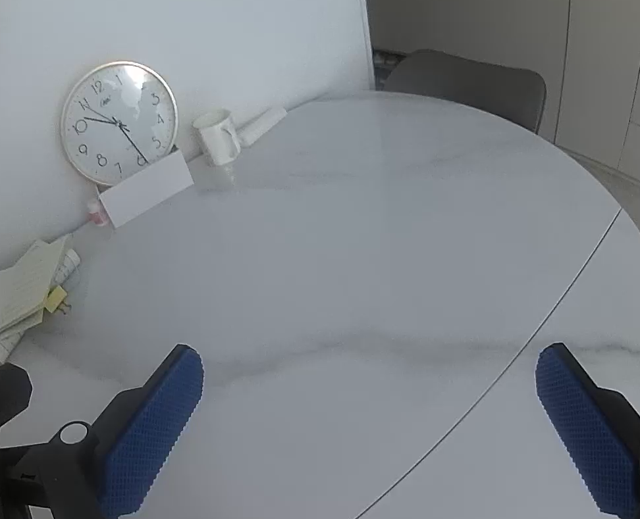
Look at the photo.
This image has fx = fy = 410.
Between pixel (448,356) and pixel (120,25), what's closest to the camera? -> pixel (448,356)
Estimate depth: pixel (488,60). -> 1.897 m
Which has more distance from the camera: pixel (108,464) or pixel (214,16)? -> pixel (214,16)
Who's closer to the camera, pixel (288,95) or pixel (235,337)? -> pixel (235,337)
